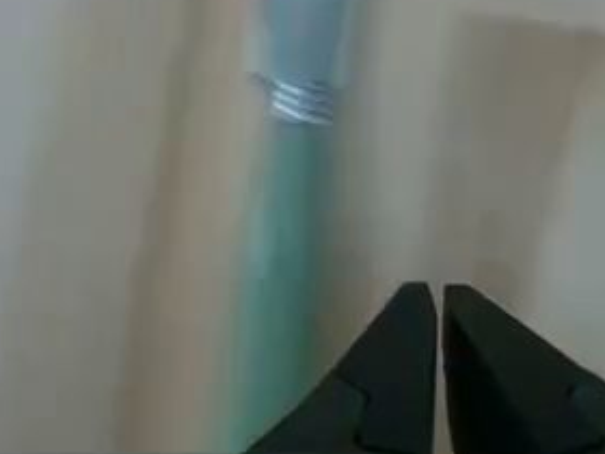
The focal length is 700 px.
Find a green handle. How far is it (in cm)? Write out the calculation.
Pixel: (273, 327)
Edge pixels: (240, 284), (317, 291)
Size in pixels = √((317 − 240)² + (291 − 284)²) = 77 px
Actual size ≈ 1.6 cm
Depth = focal length × actual size ÷ size in pixels = 700 × 1.6 ÷ 77 = 14.5 cm
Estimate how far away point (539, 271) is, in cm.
14.4
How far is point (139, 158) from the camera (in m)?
0.150
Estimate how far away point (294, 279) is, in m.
0.145
